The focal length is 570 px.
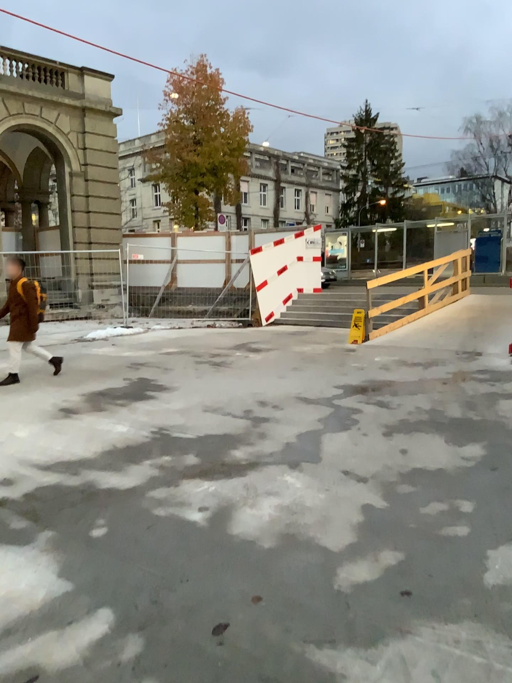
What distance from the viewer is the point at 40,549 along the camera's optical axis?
2.99 meters

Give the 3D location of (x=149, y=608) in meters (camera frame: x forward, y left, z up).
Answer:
(2.44, 0.45, -1.18)

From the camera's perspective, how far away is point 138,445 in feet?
15.3

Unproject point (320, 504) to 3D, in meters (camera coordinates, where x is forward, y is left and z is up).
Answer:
(3.41, -0.39, -1.02)

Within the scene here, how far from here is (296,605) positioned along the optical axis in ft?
7.89

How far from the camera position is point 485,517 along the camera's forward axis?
124 inches

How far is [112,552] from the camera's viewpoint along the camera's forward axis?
2.92 meters

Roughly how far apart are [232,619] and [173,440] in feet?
8.27

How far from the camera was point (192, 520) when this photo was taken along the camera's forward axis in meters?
3.25

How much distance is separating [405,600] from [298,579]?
18.9 inches

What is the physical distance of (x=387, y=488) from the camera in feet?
11.8

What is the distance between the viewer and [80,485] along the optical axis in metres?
3.84

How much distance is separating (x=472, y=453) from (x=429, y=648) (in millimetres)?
2220

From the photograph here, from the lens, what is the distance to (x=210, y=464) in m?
4.18

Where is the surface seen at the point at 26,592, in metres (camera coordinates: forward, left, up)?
(2.60, 1.05, -1.19)
